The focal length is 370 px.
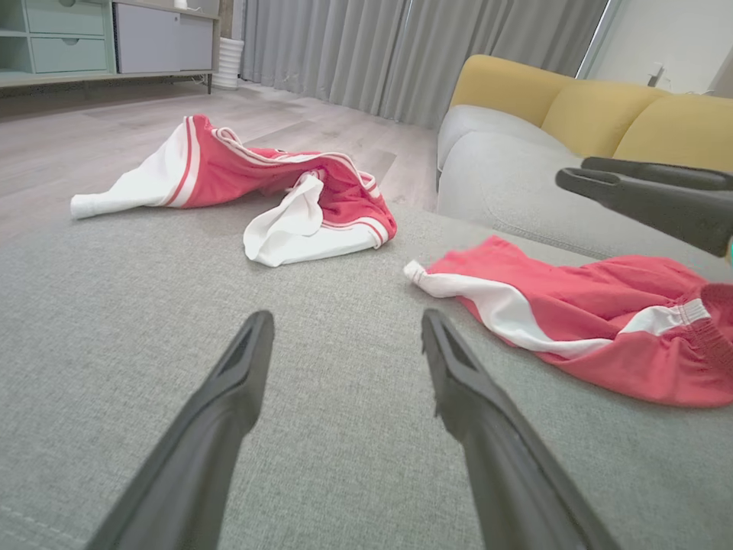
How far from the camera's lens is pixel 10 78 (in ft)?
4.503

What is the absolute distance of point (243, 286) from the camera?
267 millimetres

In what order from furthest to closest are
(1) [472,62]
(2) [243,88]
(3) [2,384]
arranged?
(2) [243,88] → (1) [472,62] → (3) [2,384]

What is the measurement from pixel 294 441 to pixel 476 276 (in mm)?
199

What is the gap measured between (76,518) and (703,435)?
14.24 inches

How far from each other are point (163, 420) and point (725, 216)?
0.282m

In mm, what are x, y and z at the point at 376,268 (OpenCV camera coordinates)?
(8, -5, 323)

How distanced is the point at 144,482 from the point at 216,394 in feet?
0.068

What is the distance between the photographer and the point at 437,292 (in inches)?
11.81

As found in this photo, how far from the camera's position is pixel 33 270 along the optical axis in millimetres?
246

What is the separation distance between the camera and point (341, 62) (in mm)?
3527

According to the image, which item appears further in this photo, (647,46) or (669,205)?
(647,46)

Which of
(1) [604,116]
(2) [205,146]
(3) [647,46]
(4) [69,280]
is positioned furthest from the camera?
(3) [647,46]

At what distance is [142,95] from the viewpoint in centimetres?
228.4

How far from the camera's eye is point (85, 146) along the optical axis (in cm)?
139.2

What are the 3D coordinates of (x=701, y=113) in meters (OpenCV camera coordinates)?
(0.989, -0.478, 1.124)

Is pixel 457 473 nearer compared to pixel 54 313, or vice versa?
pixel 457 473

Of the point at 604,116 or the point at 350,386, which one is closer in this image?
the point at 350,386

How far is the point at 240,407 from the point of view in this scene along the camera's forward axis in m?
0.076

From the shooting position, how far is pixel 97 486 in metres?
0.154

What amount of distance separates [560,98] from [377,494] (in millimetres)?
2843

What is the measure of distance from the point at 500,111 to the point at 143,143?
2.118 metres

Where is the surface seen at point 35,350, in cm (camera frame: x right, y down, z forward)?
(-18.7, 4.2, 19.4)
